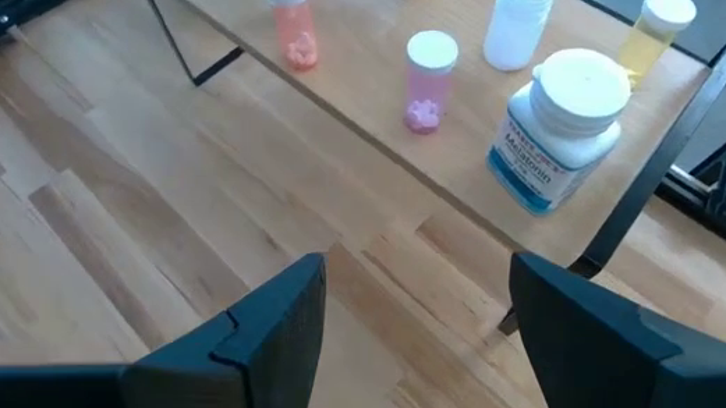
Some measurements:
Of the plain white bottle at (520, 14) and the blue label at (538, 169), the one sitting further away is the plain white bottle.
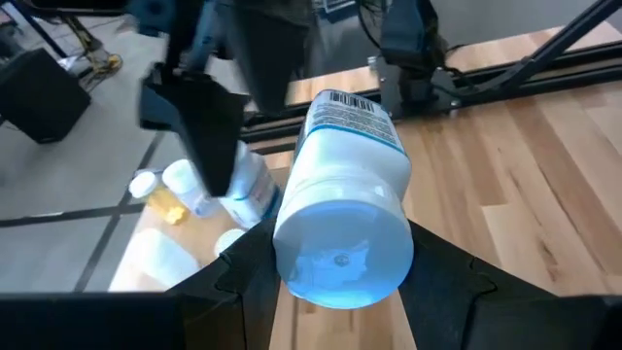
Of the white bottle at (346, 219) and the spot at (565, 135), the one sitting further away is the spot at (565, 135).
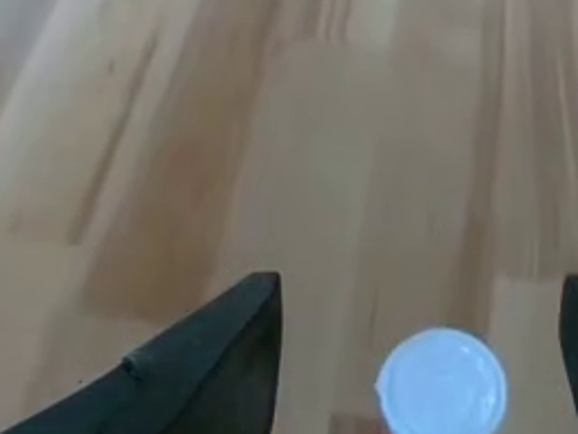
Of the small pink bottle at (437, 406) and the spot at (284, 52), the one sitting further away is the spot at (284, 52).
